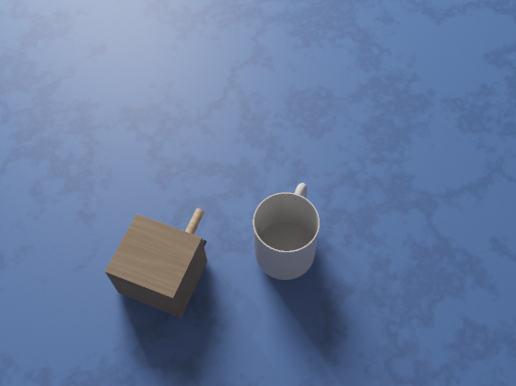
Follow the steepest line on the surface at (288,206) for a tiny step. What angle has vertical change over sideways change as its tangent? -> approx. 90 deg
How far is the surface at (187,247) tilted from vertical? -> approx. 90 deg
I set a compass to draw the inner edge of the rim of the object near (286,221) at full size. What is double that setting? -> approx. 68 mm
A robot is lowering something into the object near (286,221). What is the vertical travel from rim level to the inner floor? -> approx. 72 mm
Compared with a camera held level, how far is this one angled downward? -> approx. 61 deg
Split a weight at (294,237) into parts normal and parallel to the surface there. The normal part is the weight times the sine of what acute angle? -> approx. 90 deg
